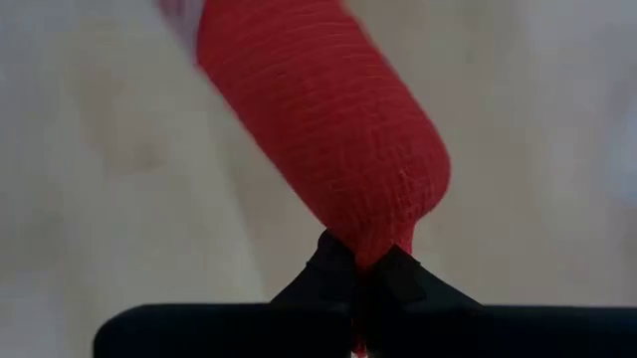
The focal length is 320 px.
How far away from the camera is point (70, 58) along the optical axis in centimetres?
21.9

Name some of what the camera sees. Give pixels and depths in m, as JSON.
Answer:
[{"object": "bandage", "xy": [328, 130], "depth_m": 0.074}]

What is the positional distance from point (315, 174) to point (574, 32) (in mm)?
233

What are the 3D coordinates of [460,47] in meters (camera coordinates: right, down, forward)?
(0.092, -0.088, 0.212)

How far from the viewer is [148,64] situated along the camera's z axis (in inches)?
8.59

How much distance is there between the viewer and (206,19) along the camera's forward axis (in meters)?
0.078

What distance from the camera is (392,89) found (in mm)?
78

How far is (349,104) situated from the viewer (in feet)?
0.243

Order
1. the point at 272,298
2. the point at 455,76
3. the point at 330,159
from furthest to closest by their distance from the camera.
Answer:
1. the point at 272,298
2. the point at 455,76
3. the point at 330,159

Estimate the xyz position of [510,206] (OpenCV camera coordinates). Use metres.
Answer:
(0.134, 0.018, 0.229)

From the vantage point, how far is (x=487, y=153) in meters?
0.223

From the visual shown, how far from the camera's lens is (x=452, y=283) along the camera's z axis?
239 millimetres

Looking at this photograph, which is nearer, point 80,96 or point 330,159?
point 330,159

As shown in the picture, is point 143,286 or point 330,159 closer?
point 330,159

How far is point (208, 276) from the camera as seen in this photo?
0.243 m

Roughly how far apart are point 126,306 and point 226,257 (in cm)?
9.1

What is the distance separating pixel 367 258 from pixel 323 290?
0.067 ft

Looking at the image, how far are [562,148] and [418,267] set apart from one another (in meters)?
0.211
